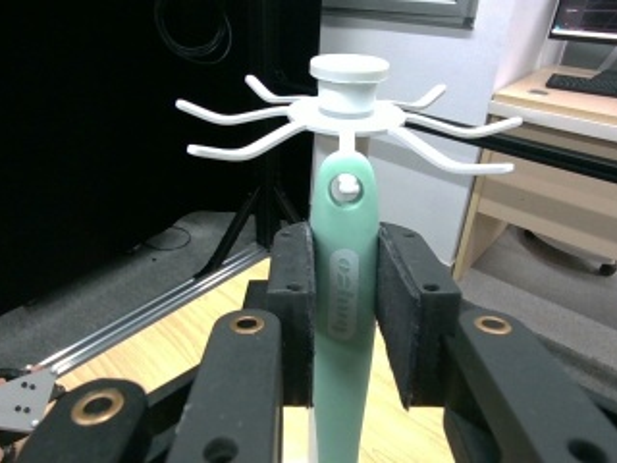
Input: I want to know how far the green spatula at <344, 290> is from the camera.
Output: Approx. 0.101 m.
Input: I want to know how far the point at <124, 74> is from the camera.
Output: Approx. 1.376 m.
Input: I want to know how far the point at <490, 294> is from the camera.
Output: Approx. 1.628 m.
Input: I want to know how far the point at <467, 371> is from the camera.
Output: Approx. 0.064 m.
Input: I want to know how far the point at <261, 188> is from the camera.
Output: Approx. 1.684 m.
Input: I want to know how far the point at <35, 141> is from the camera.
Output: Approx. 1.241 m.
